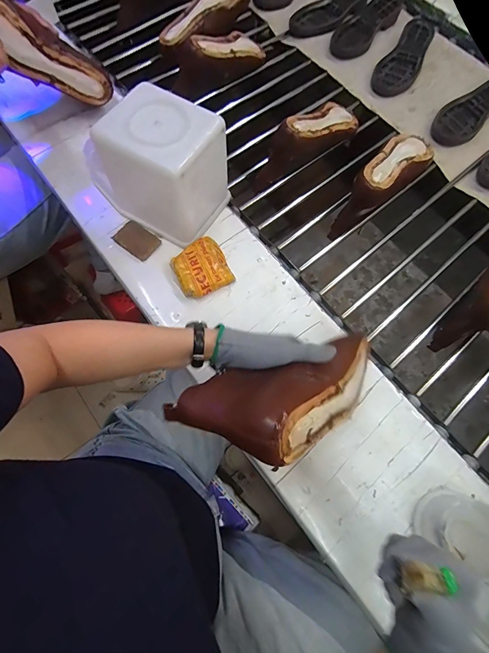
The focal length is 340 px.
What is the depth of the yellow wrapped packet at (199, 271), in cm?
55.5
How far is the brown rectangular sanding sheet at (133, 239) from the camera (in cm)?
57.4
